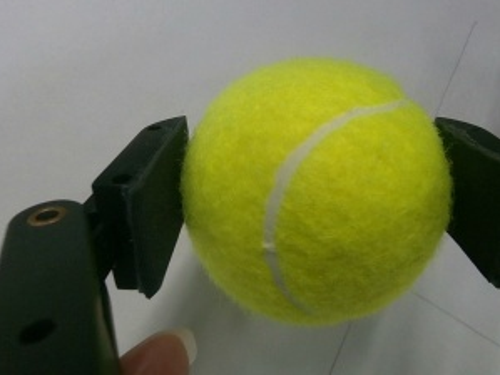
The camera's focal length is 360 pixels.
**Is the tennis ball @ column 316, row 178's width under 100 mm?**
yes

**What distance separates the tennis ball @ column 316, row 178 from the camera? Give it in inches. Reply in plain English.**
The tennis ball @ column 316, row 178 appears at a camera distance of 3.0 in.

